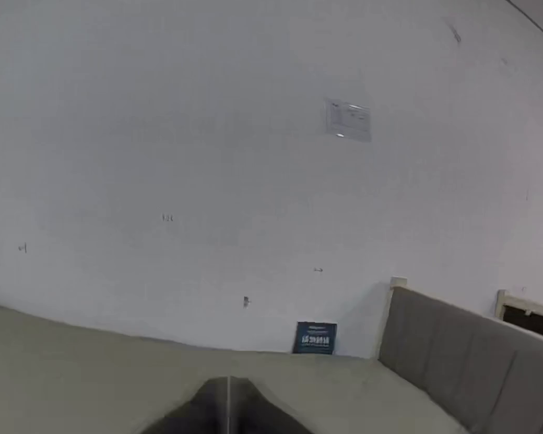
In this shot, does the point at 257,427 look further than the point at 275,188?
No

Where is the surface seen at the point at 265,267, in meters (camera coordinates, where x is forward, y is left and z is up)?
(1.139, 0.022, -0.197)

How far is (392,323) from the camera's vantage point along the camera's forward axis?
3.539ft

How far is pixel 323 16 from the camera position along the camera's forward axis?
124.6 cm

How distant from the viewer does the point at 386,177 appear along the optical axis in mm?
1253

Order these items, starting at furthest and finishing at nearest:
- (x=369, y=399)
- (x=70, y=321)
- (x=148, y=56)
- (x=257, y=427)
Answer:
(x=148, y=56), (x=70, y=321), (x=369, y=399), (x=257, y=427)

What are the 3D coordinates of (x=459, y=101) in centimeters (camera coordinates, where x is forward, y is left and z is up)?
(136.6, -103.8, 64.5)

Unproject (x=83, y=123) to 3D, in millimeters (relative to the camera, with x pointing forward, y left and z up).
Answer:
(1032, 762, 412)

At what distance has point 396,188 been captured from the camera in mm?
1259

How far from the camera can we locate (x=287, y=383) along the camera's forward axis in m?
0.816

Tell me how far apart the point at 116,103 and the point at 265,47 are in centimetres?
67.6

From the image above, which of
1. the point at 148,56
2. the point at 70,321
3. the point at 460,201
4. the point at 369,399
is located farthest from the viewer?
the point at 460,201

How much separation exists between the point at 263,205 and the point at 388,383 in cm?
79.2

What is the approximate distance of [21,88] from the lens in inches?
38.44

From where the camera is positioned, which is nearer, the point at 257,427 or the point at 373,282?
the point at 257,427

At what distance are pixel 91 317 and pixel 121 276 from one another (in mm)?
230

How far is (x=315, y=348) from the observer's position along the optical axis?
1154 millimetres

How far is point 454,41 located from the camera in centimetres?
139.5

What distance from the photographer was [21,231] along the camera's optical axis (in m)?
0.956

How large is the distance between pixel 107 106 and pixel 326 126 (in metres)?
0.911

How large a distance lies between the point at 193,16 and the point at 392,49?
96.3 cm

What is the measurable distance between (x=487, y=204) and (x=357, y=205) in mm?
838

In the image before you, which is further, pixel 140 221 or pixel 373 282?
pixel 373 282
